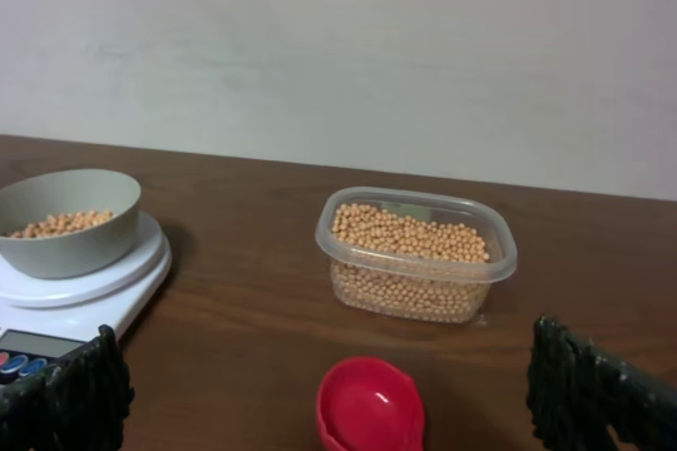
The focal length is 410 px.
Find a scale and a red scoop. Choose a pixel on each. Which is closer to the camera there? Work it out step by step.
Scale: pixel (6, 320), depth ≈ 29.8 cm
Red scoop: pixel (369, 400), depth ≈ 27.0 cm
Compare the depths: 27.0 < 29.8
Closer to the camera: red scoop
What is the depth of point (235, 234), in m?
0.452
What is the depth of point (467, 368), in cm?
30.6
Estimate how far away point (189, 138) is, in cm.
63.8
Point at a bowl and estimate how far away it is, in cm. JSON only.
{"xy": [65, 256], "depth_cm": 29.8}
